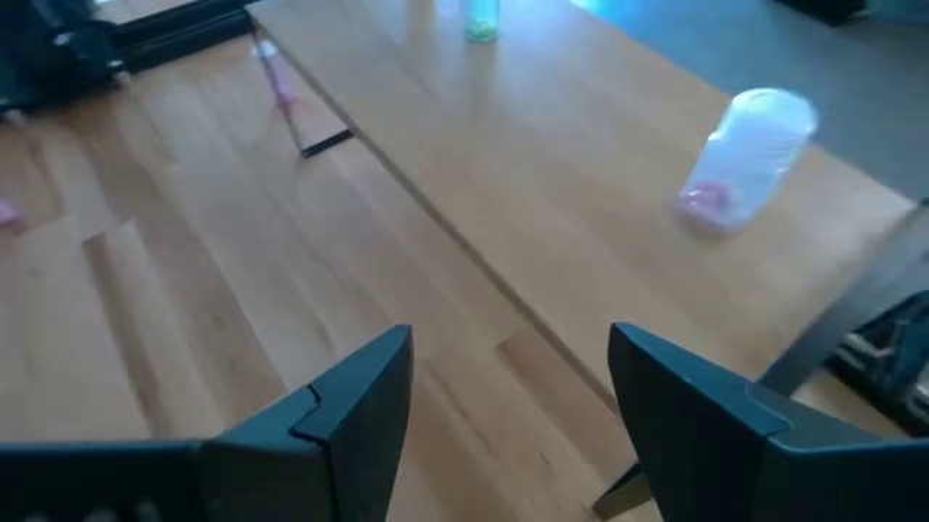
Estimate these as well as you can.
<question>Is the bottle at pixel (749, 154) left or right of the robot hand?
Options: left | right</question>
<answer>right</answer>
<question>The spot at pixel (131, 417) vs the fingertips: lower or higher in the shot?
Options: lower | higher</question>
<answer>lower</answer>
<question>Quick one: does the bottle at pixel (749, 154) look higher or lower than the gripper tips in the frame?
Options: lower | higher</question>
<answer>higher</answer>
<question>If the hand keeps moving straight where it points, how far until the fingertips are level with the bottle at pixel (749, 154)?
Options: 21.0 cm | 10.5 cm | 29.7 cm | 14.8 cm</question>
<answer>10.5 cm</answer>
